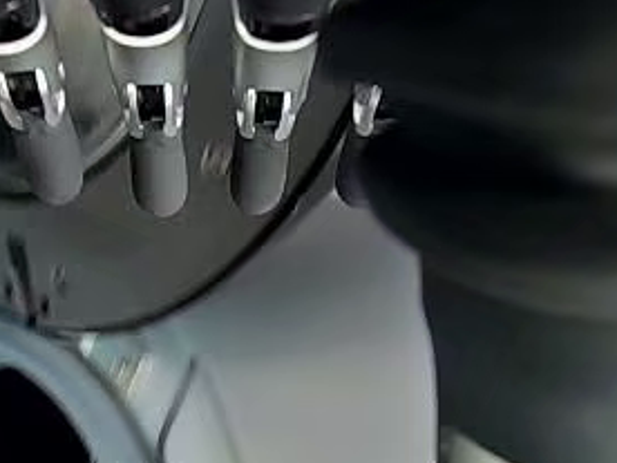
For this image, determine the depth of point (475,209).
~2.7 inches
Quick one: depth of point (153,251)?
~10.4 inches
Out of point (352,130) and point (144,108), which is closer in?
Point (144,108)
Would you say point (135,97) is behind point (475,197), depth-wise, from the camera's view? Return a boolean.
True
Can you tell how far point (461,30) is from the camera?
~2.3 inches
